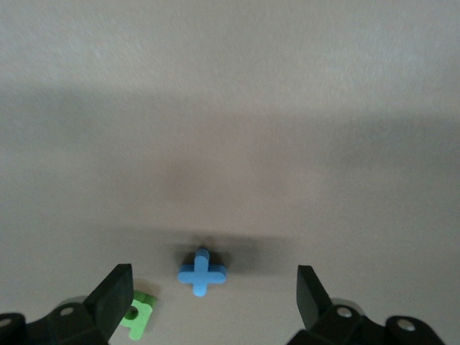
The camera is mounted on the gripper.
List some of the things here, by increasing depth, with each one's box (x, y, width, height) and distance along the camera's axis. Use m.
- blue plus-shaped piece: [178, 248, 48, 49]; 0.169 m
- green letter-shaped piece: [120, 290, 37, 51]; 0.179 m

